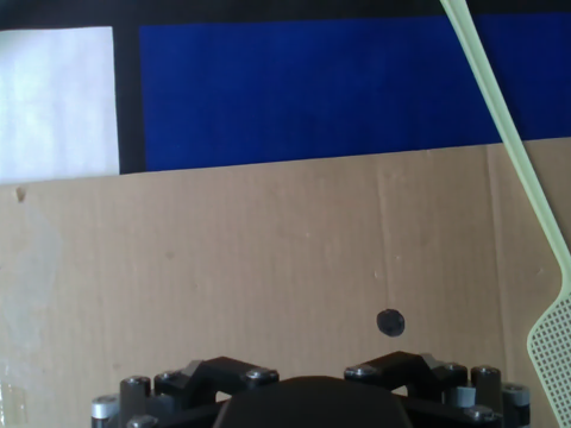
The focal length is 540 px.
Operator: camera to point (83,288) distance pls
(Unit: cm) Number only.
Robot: 42
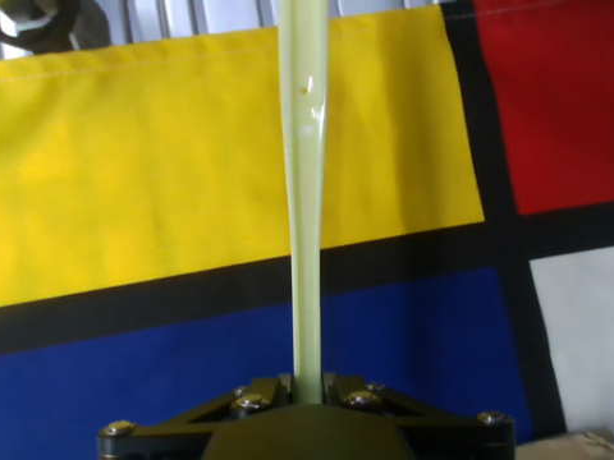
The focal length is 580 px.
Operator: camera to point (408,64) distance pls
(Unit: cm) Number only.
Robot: 33
